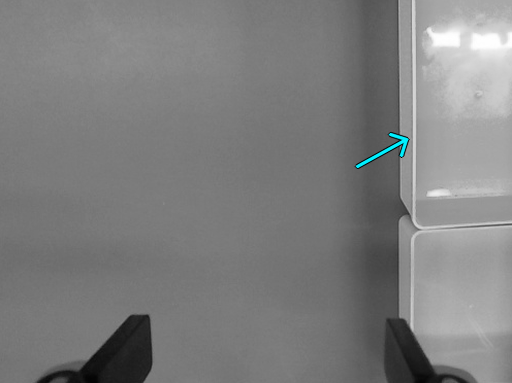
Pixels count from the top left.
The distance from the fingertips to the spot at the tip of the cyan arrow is 0.406 metres.
